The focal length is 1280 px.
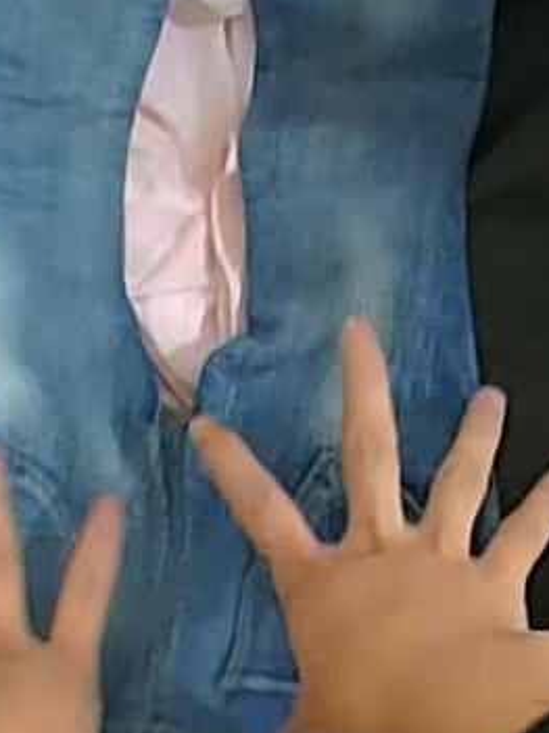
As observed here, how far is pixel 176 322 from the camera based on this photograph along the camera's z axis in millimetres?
609

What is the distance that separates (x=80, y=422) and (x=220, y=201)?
149 mm

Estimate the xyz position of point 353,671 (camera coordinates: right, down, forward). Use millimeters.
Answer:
(23, 90, 376)

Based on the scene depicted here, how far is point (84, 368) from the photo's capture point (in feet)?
1.813

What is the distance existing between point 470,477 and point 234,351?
15.6 centimetres

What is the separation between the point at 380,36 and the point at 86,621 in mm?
320

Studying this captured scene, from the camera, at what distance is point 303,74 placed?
63.9 cm

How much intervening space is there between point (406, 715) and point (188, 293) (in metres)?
0.304

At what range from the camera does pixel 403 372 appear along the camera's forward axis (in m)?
0.527

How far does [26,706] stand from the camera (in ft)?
1.229

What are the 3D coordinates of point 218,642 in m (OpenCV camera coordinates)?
(-0.023, 0.113, 0.519)

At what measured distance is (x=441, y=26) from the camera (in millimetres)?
618

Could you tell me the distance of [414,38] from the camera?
620 mm

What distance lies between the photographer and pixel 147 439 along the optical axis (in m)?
0.549

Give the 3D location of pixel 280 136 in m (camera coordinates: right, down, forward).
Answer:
(0.002, -0.107, 0.610)

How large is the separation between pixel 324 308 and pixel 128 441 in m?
0.107

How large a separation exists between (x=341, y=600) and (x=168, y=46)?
335 millimetres

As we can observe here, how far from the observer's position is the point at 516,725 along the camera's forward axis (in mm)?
323
